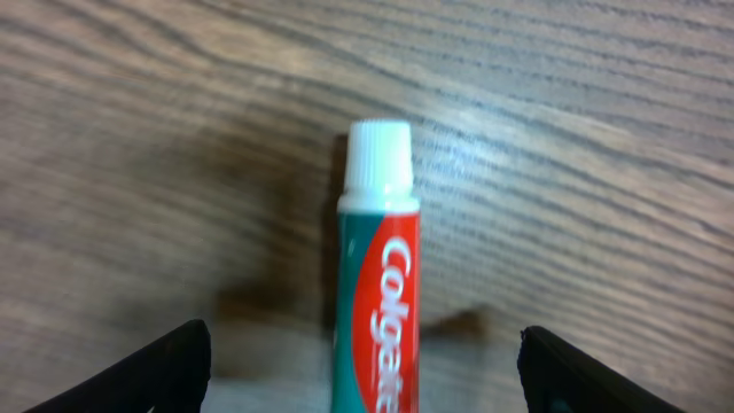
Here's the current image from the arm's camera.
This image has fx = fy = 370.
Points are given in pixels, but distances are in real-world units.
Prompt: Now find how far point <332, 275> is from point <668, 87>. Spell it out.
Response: five inches

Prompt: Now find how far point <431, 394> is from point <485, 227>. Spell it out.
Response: two inches

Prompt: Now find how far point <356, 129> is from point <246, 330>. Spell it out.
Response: three inches

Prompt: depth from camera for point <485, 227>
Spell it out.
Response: four inches

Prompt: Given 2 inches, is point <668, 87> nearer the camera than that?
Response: nope

